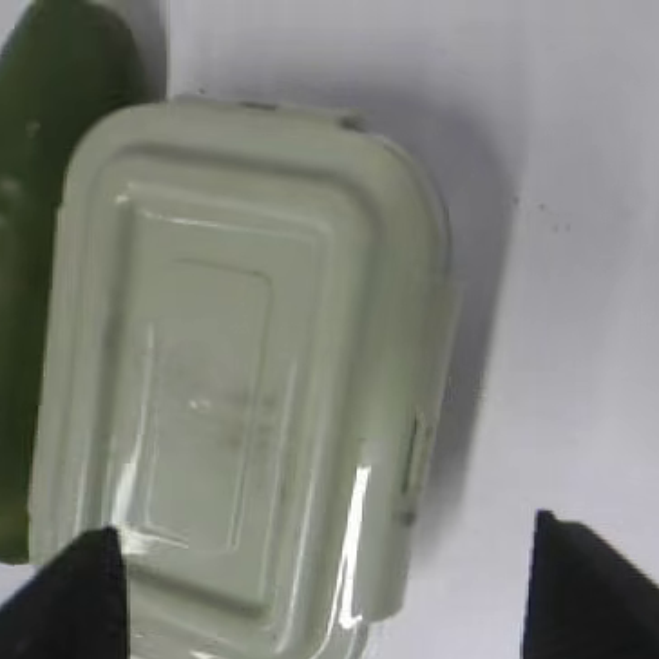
(1) Which direction, left or right, would the cucumber at x=15, y=272 travel in this view if relocated farther from the gripper on the same side?
Solution: left
(2) For the cucumber at x=15, y=272 to stay on its side of the gripper but get farther away, must it move right or left in the camera's view?
Solution: left
